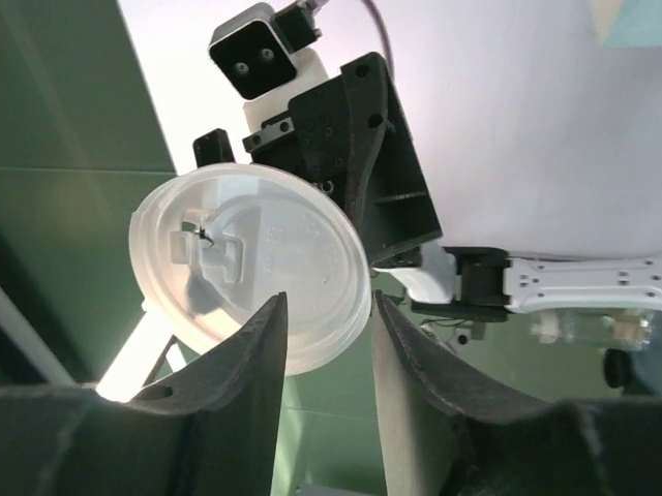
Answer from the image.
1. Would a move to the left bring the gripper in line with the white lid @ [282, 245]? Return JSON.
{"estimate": true}
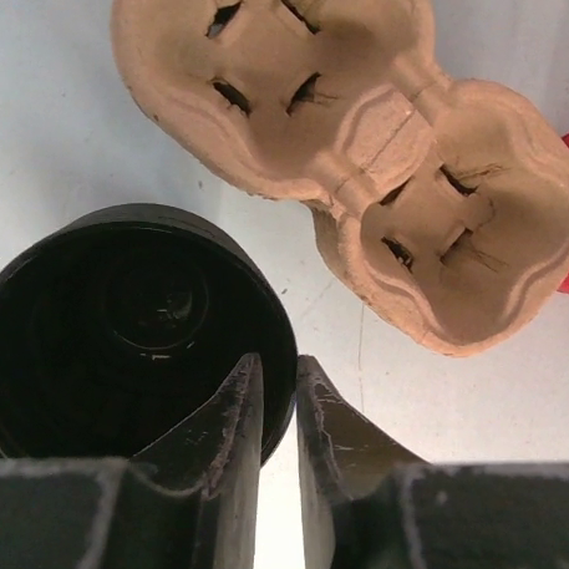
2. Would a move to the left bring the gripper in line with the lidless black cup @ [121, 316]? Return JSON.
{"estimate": true}
